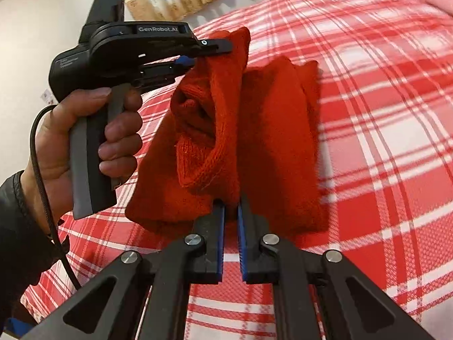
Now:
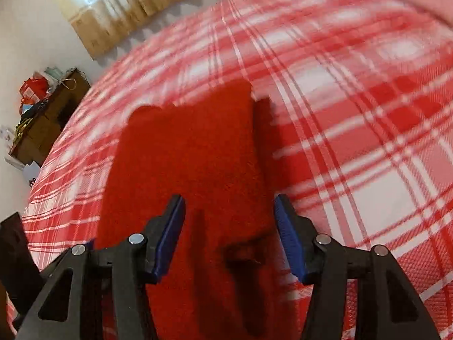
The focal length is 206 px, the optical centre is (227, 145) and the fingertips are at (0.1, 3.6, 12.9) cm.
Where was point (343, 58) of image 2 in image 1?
[379, 44]
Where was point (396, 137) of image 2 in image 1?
[416, 97]
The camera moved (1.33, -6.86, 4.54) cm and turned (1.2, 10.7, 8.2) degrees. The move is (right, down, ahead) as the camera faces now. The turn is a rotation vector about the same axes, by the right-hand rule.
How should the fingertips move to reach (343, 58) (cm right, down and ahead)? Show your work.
In image 1: (379, 44)
Lens distortion: too large to triangulate
Depth by eye ≈ 23.1 cm
Right of the camera ≈ 15.8 cm
Down from the camera ≈ -11.9 cm
Offset = (right, down, depth) - fingertips = (15.8, -11.9, 23.1) - (0.1, 3.6, 12.9) = (15.7, -15.5, 10.2) cm
Would closing now pinch that exact spot? no
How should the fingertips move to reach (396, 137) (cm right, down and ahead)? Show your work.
In image 1: (416, 97)
Lens distortion: too large to triangulate
Depth by eye ≈ 13.9 cm
Right of the camera ≈ 15.2 cm
Down from the camera ≈ -0.7 cm
Offset = (right, down, depth) - fingertips = (15.2, -0.7, 13.9) - (0.1, 3.6, 12.9) = (15.1, -4.3, 1.0) cm
Would closing now pinch that exact spot? no
